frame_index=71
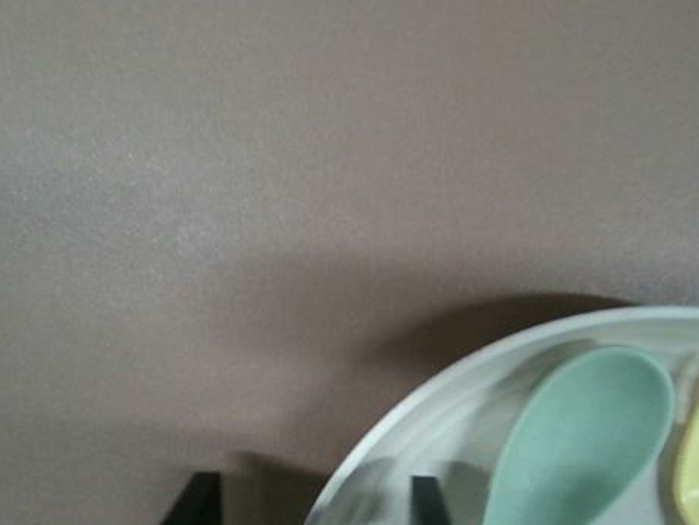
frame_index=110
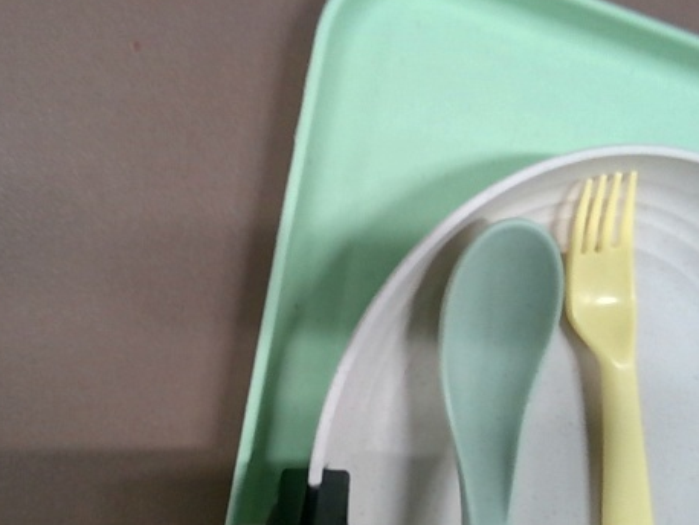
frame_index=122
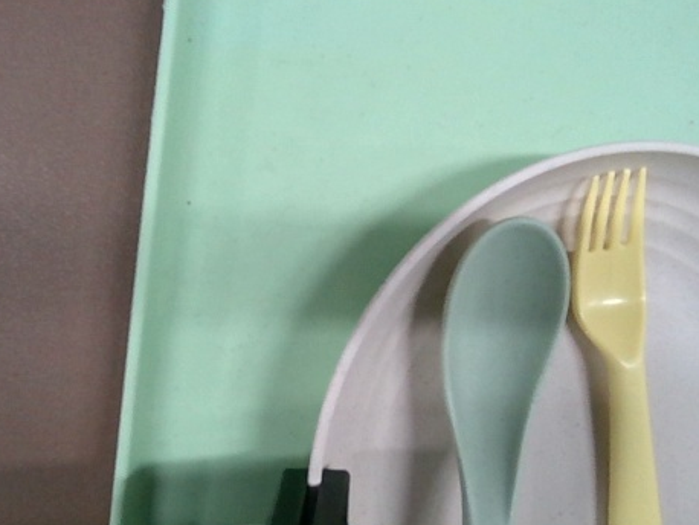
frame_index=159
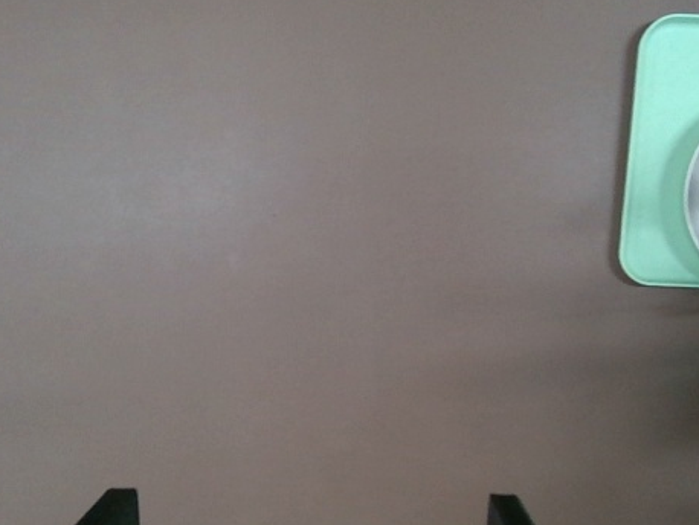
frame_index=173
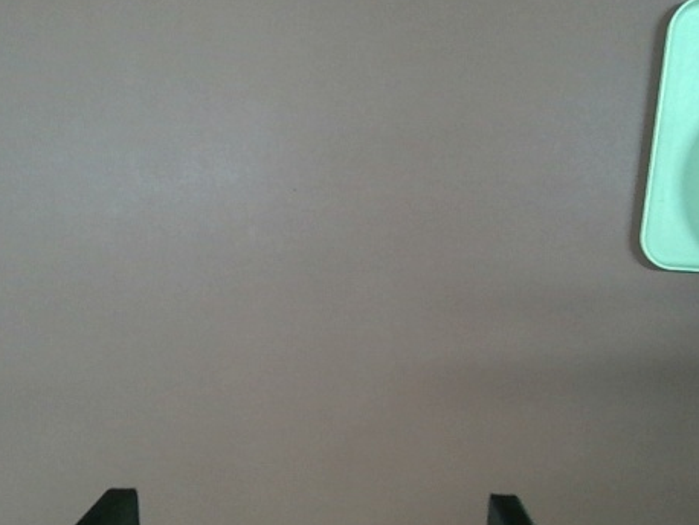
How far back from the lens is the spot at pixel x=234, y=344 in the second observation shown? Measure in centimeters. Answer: 16.8 cm
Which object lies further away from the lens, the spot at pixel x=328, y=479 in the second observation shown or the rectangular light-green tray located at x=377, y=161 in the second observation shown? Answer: the rectangular light-green tray located at x=377, y=161 in the second observation shown
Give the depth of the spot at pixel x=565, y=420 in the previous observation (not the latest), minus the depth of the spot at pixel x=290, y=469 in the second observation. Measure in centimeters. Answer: 46.4 cm
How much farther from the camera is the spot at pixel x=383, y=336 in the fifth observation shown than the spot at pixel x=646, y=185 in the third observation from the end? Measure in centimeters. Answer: 44.8 cm
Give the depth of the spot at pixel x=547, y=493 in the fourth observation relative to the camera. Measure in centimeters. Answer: 62.5 cm
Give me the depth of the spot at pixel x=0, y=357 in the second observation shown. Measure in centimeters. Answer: 15.2 cm
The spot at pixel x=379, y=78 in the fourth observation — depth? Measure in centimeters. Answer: 61.0 cm
